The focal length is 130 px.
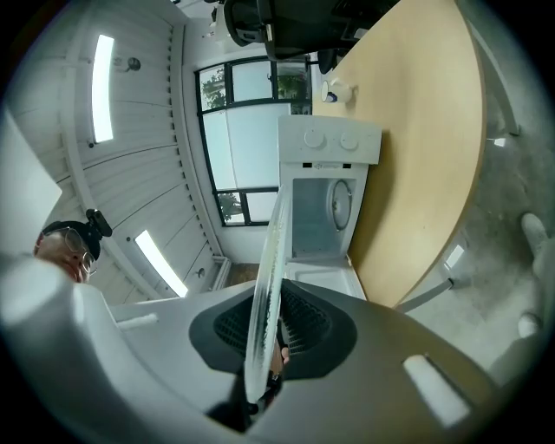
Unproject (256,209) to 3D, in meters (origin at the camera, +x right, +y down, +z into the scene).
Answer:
(-0.494, -0.248, 2.858)

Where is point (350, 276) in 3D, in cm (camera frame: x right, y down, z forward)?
(24.0, 18.5, 38.5)

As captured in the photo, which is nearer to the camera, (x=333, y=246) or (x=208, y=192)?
(x=333, y=246)

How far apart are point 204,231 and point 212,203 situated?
733mm

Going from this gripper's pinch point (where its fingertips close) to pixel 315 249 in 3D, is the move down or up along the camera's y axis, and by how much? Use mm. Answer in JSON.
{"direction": "down", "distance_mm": 61}

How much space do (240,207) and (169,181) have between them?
1501 millimetres

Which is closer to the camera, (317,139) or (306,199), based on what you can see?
(317,139)

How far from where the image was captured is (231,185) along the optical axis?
259.6cm

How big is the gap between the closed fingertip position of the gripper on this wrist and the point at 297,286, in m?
0.026

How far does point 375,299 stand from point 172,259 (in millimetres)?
2633

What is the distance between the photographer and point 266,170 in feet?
8.003

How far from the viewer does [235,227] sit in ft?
10.013

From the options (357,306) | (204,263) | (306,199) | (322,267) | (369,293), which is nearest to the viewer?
(357,306)

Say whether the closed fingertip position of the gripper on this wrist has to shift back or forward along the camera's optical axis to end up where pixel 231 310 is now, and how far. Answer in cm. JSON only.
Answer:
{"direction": "back", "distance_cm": 4.1}

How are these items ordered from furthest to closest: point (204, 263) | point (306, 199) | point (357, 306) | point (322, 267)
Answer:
point (204, 263) > point (306, 199) > point (322, 267) > point (357, 306)

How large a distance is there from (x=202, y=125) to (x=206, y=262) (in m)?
2.989

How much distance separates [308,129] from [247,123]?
2.430m

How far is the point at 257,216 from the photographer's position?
294.5cm

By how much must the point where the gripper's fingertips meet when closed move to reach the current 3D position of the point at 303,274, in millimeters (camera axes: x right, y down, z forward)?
(89, 127, 310)

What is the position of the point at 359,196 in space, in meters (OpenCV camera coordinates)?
(0.225, -0.068, 0.329)

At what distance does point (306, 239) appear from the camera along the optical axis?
0.555 metres

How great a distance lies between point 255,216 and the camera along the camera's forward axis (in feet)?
9.668

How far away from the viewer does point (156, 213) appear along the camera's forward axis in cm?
156.9

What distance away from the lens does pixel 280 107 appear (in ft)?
6.157

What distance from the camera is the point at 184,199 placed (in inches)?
86.64

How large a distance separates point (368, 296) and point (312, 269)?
7.99 inches

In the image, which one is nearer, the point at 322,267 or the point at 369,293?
the point at 369,293
